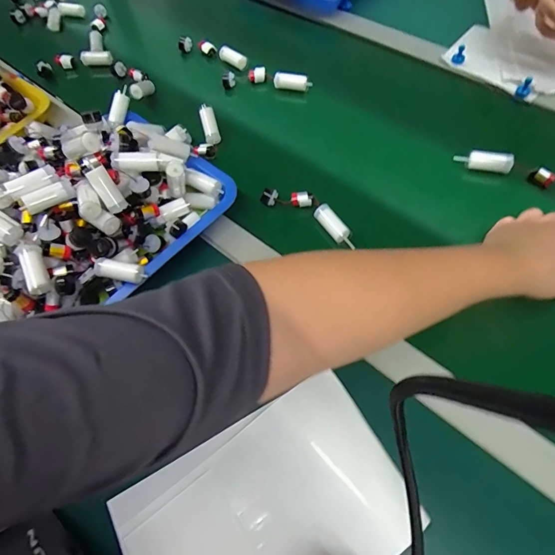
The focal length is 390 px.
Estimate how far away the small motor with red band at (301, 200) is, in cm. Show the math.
Edges: (290, 199), (313, 199)
Actual size ≈ 2.8 cm
Size in the image = 313 - 290 = 23 px
Distance = focal length * actual size / size in the image = 390 * 2.8 / 23 = 47.5 cm
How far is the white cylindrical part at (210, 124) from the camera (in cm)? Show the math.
Edges: (204, 103), (214, 145)
Actual size ≈ 6.1 cm
Size in the image = sqrt((214 - 204)^2 + (145 - 103)^2) = 43 px
Distance = focal length * actual size / size in the image = 390 * 6.1 / 43 = 55.3 cm
